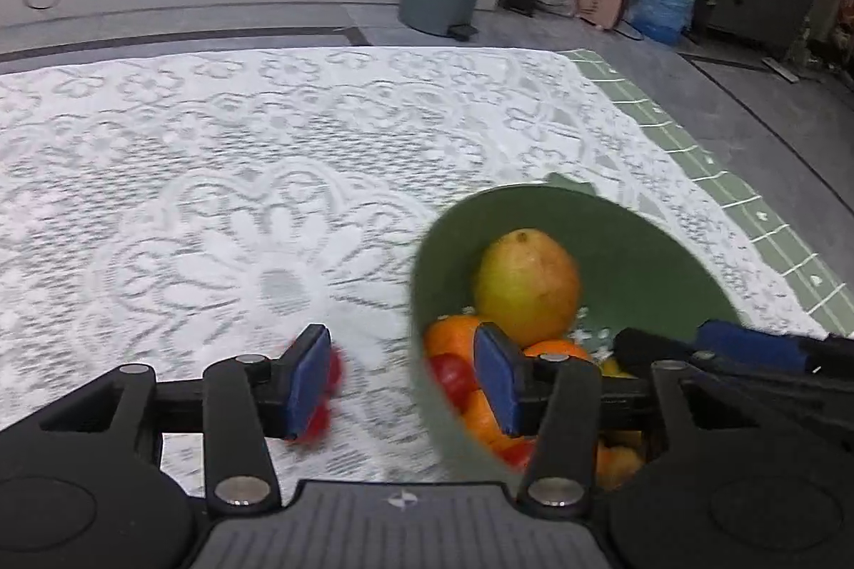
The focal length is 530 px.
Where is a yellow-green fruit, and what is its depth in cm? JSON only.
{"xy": [527, 285], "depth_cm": 27.8}
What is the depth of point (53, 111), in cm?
39.8
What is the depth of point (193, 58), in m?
0.50
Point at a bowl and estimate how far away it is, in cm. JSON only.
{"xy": [642, 278], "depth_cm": 31.3}
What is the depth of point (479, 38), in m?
1.75
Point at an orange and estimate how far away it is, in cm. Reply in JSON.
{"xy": [452, 336], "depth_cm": 26.7}
